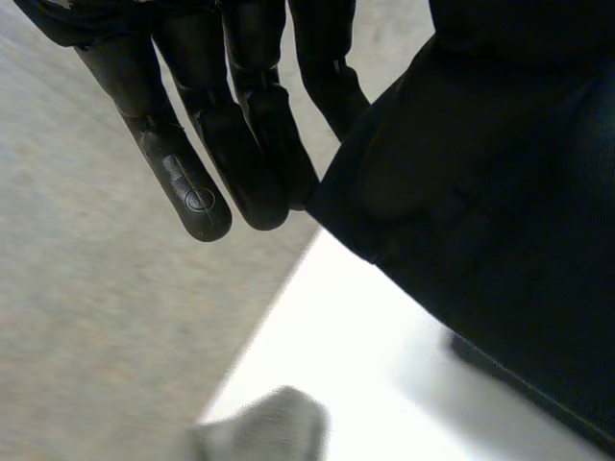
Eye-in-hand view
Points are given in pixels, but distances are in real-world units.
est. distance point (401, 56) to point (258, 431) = 68.7 cm
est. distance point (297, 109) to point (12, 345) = 55.4 cm
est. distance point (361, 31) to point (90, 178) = 52.8 cm
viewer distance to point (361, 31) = 68.9 cm
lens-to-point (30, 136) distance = 52.3 cm
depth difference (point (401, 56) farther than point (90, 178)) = 16.8 cm
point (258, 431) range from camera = 28.5 cm
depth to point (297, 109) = 65.1 cm
